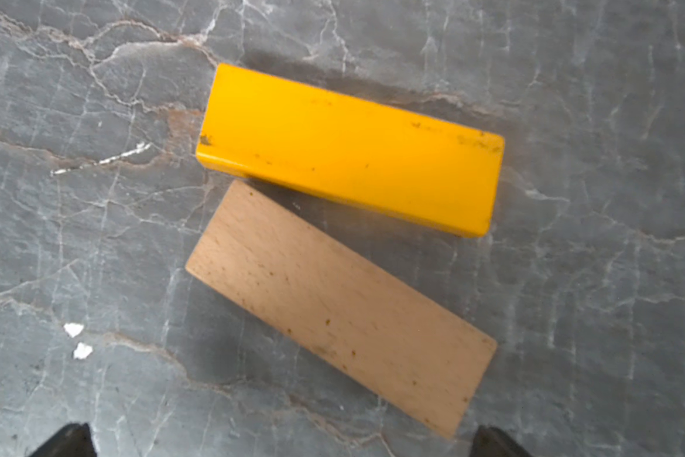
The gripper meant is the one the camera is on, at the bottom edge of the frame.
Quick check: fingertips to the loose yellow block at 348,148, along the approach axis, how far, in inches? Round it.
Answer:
2 inches
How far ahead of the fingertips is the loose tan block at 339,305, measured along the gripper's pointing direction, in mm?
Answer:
28 millimeters
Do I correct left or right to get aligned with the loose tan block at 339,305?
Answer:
Right
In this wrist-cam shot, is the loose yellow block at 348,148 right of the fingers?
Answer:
Yes
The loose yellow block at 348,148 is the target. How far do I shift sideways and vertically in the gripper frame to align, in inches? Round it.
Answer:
Right by 1 inch, up by 2 inches
